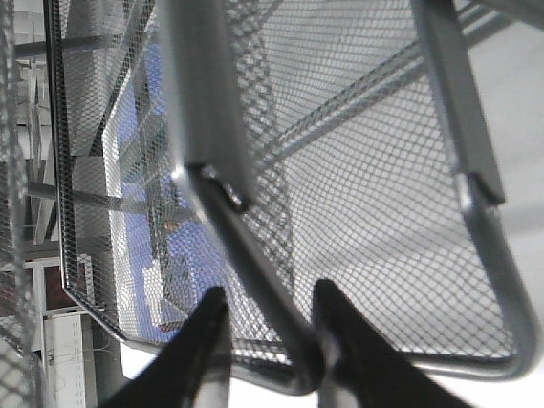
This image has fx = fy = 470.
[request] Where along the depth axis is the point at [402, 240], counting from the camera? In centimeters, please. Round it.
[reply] 23 centimeters
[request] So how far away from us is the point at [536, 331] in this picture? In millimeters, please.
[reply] 113 millimeters
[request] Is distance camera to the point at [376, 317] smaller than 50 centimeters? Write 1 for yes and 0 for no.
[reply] 1
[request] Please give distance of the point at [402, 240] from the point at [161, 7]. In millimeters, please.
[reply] 182 millimeters
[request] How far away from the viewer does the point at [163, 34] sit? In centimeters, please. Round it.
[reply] 7 centimeters
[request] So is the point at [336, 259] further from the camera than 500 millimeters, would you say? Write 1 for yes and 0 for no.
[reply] 0
